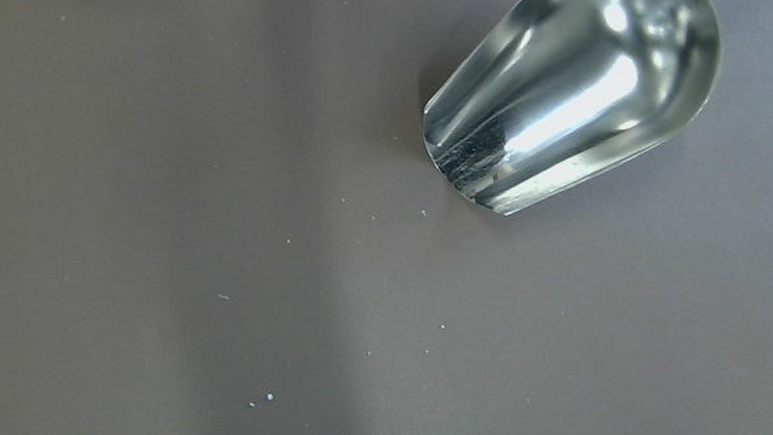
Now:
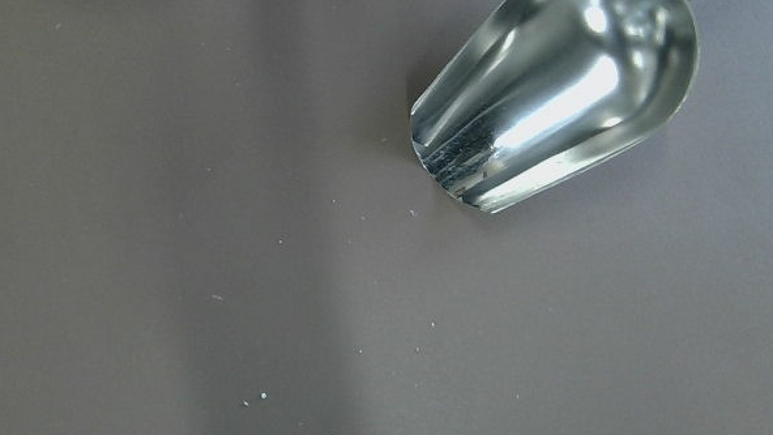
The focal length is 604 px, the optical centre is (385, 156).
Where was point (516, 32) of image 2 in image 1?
[533, 30]
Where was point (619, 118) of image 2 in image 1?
[638, 119]
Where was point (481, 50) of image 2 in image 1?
[496, 48]
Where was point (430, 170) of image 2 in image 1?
[442, 170]
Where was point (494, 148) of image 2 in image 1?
[505, 150]
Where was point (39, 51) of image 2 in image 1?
[44, 44]
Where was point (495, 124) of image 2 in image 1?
[509, 125]
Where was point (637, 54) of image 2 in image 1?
[657, 54]
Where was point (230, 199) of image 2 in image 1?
[238, 197]
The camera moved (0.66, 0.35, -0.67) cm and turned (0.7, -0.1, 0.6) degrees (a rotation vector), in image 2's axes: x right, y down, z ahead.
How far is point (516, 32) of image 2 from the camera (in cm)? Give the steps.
In image 1: (533, 30)
Lens distortion: small
Corrected for the turn = (533, 30) rotated by (-0.7, 0.1, -0.6) degrees = (532, 36)
Disparity in x = 532 - 516 = 16 px
Pixels from centre = 532 - 385 = 147 px
Depth = (focal length × move right - pixels from centre × move ahead) / disparity = (604 × 0.66 - 147 × (-0.67)) / 16 = (398.64 - (-98.49)) / 16 = 497.13 / 16 = 31.1 cm
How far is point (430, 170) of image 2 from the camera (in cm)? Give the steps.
In image 1: (442, 170)
Lens distortion: small
Corrected for the turn = (442, 170) rotated by (-0.7, 0.1, -0.6) degrees = (443, 177)
Disparity in x = 443 - 430 = 13 px
Pixels from centre = 443 - 385 = 58 px
Depth = (focal length × move right - pixels from centre × move ahead) / disparity = (604 × 0.66 - 58 × (-0.67)) / 13 = (398.64 - (-38.86)) / 13 = 437.5 / 13 = 33.7 cm
